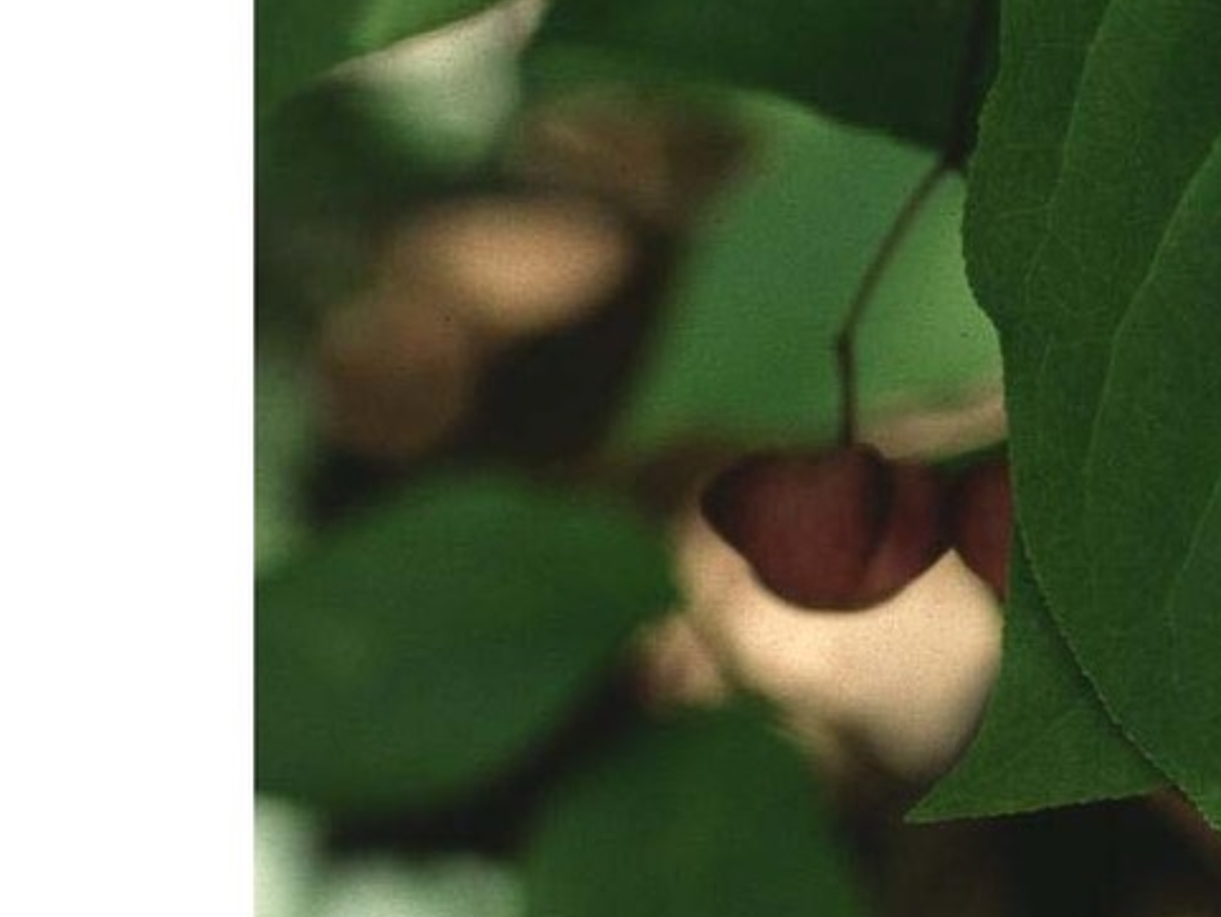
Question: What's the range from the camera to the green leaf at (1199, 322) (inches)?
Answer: About 8.2 in

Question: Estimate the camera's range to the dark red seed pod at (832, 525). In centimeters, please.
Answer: About 23.4 cm

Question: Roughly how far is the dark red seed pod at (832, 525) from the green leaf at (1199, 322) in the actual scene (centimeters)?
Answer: About 3.5 cm

